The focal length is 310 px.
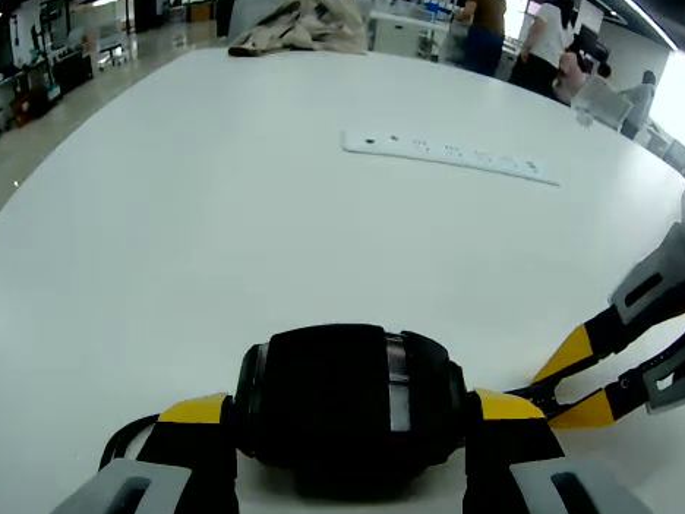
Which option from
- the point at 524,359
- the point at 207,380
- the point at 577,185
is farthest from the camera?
the point at 577,185

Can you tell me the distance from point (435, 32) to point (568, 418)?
133.35 inches

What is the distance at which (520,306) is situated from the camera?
202mm

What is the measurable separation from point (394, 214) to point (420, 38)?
3.162 metres

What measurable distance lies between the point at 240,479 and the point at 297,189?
22.3 centimetres

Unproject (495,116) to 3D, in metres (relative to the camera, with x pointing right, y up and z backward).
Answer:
(0.283, 0.263, -0.485)

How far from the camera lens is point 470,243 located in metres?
0.241

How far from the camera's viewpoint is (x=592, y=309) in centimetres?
20.4

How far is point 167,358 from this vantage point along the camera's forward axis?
154 millimetres

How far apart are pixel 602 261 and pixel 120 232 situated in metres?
0.469

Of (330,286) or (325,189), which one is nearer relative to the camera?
(330,286)

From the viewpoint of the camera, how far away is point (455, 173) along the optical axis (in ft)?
1.030

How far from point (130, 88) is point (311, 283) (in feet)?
2.002

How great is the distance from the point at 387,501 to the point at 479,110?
1.937 ft

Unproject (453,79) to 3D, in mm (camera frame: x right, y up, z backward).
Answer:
(264, 432, -632)

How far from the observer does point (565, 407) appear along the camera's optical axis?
13.3 cm

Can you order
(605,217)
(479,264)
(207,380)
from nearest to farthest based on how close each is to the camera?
(207,380) < (479,264) < (605,217)

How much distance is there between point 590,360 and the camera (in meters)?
0.131

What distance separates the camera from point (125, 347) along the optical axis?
6.00 inches

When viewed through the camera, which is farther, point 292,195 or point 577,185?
point 577,185

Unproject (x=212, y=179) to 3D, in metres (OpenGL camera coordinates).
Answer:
(-0.121, 0.071, -0.265)

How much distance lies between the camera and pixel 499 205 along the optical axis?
0.284 metres

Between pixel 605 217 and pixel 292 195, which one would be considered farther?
pixel 605 217
